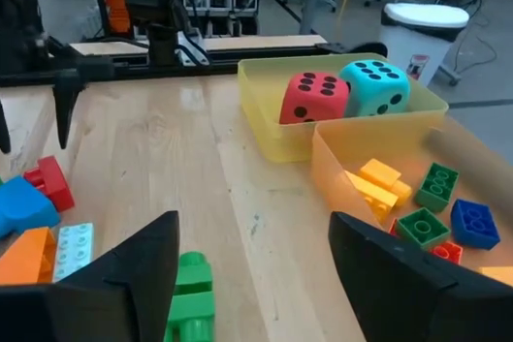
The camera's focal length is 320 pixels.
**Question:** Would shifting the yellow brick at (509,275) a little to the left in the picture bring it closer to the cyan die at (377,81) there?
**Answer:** Yes.

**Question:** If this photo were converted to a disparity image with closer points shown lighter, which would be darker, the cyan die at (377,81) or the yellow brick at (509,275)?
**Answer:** The cyan die.

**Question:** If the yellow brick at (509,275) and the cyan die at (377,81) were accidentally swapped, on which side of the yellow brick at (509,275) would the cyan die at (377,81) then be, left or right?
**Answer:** Right.

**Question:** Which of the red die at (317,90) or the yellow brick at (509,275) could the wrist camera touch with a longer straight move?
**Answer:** The red die.

